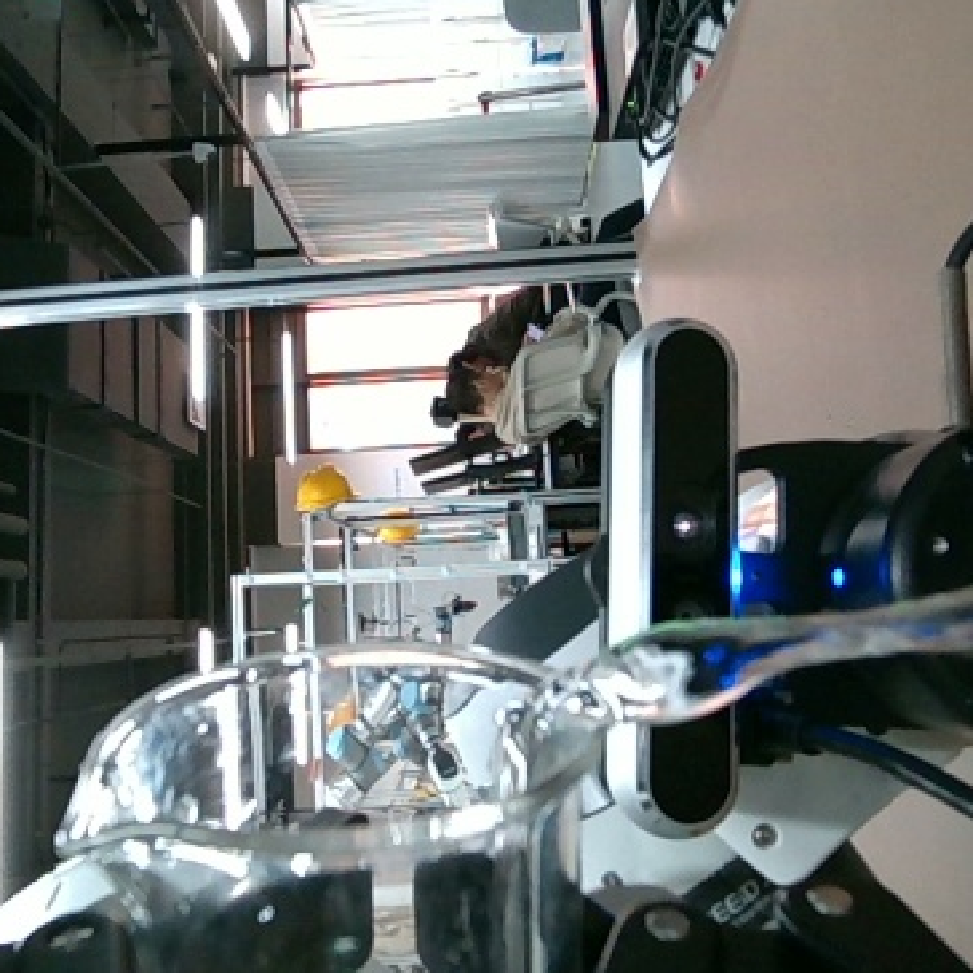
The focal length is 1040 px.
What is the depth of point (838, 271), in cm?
63.0
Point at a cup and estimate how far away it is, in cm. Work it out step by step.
Location: (335, 832)
Opposite edges: (100, 864), (576, 864)
Size in the image = 576 - 100 = 476 px
Physical size ≈ 5.0 cm
Depth = focal length * physical size / size in the image = 1040 * 5.0 / 476 = 10.9 cm
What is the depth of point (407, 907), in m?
0.10
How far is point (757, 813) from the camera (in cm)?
22.3
